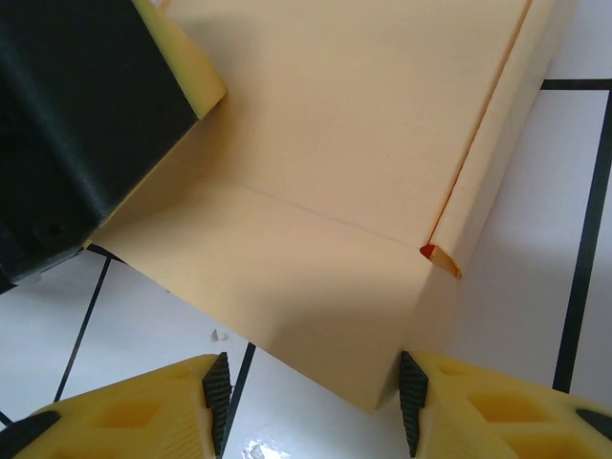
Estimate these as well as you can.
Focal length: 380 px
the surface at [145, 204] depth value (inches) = 5.3
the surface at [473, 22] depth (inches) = 3.8
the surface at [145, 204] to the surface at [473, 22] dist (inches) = 4.6
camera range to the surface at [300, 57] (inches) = 4.7
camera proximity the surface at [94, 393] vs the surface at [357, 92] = surface at [94, 393]
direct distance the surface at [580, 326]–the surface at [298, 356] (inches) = 3.2
